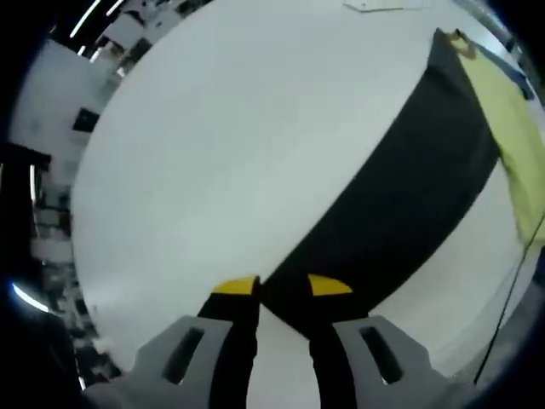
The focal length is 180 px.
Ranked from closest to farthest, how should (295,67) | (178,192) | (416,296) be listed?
(416,296) → (295,67) → (178,192)

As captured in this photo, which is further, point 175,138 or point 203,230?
point 175,138

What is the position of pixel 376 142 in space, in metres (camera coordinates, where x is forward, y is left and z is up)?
(0.141, -0.087, 0.051)

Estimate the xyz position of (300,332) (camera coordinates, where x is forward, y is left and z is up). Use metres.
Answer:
(0.136, -0.019, -0.125)

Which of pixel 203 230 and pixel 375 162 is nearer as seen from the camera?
pixel 375 162

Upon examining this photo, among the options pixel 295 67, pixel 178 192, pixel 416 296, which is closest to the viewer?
pixel 416 296

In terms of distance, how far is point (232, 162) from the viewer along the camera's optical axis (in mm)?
180

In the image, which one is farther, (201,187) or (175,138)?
(175,138)

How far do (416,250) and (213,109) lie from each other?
0.269 meters

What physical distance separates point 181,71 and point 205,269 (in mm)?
351

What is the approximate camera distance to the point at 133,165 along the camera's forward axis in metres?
0.249

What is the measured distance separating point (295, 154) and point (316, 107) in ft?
0.179

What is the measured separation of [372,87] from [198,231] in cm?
24.4

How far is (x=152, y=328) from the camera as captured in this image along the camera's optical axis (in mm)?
202

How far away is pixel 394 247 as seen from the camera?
12.2 cm

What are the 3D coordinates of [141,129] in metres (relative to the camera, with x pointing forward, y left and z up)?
(0.257, 0.270, 0.136)

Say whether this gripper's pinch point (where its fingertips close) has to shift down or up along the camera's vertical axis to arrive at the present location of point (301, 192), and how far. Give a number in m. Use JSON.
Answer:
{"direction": "up", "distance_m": 0.057}

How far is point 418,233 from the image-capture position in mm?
118

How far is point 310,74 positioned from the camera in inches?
6.54

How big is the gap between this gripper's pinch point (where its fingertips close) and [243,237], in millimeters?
55

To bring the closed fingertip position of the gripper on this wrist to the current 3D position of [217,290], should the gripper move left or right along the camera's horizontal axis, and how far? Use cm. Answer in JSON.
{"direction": "left", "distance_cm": 3.5}

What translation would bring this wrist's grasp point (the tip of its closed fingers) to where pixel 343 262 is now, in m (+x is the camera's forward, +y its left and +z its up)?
(0.009, -0.054, 0.001)

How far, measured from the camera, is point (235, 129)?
18.4 cm

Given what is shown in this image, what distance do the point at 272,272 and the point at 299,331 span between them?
0.217 ft

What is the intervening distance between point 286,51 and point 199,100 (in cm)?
13.8

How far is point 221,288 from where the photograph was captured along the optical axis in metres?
0.097

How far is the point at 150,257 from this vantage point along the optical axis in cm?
20.8
